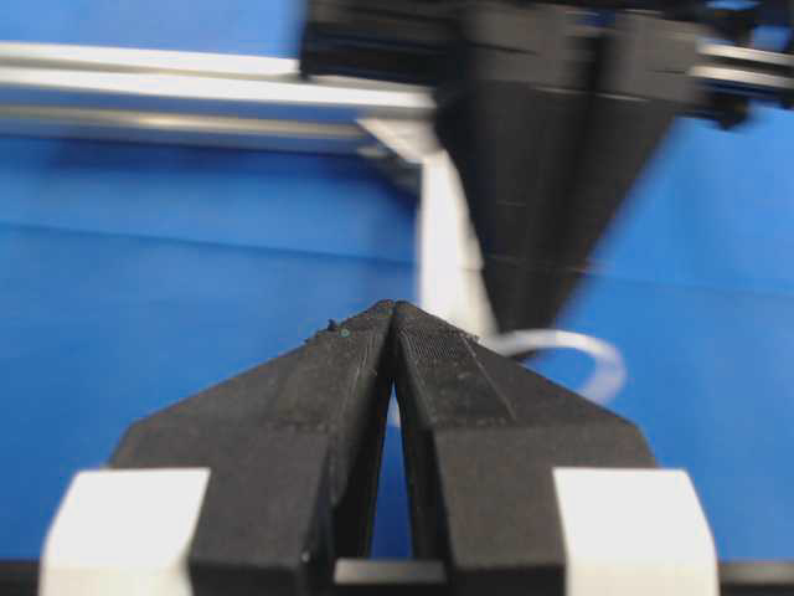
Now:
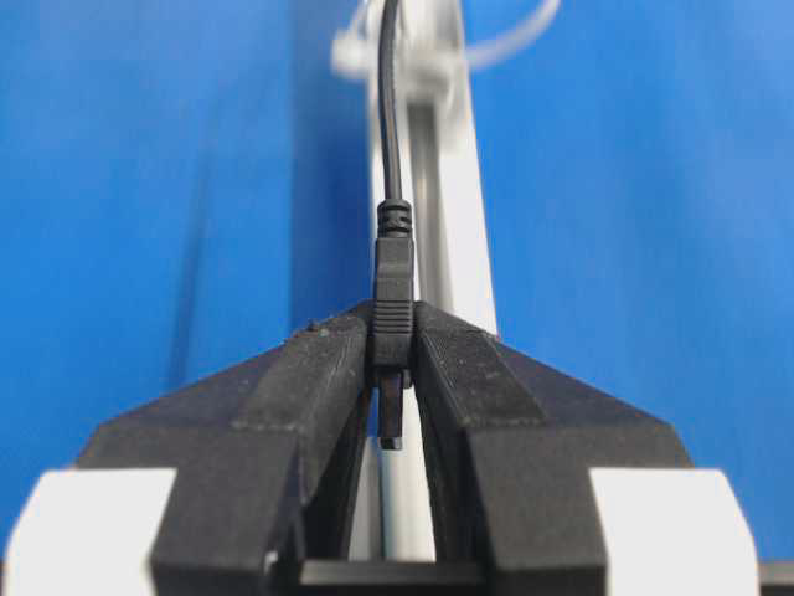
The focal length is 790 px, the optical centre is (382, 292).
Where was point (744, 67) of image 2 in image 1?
[787, 410]
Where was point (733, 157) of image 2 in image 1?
[783, 508]
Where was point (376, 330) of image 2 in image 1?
moved
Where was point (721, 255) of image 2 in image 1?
out of view
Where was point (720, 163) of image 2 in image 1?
[770, 515]
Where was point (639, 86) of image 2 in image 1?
[687, 428]
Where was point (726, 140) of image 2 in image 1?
[774, 490]
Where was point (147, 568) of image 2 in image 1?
on the gripper
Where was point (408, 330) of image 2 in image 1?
moved
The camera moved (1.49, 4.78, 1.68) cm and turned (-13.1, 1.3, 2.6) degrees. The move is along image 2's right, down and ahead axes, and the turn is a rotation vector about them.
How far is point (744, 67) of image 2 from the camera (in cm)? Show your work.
Same point in image 1: (787, 410)
Lens distortion: small
With the camera's turn undone = (787, 410) rotated by (13.1, -1.3, -2.6) degrees = (763, 210)
Shift in y = 210 - 67 = 143 px
Pixels from centre = 210 - 292 = -82 px
Depth = (focal length * move down - pixels from centre * move ahead) / shift = (790 * 4.78 - (-82) * 1.68) / 143 = (3776.2 - (-137.76)) / 143 = 3913.96 / 143 = 27.4 cm
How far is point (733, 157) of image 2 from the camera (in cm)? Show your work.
Same point in image 1: (783, 508)
Lens distortion: small
With the camera's turn undone = (783, 508) rotated by (13.1, -1.3, -2.6) degrees = (753, 304)
Shift in y = 304 - 157 = 147 px
Pixels from centre = 304 - 292 = 12 px
Depth = (focal length * move down - pixels from centre * move ahead) / shift = (790 * 4.78 - 12 * 1.68) / 147 = (3776.2 - 20.16) / 147 = 3756.04 / 147 = 25.6 cm
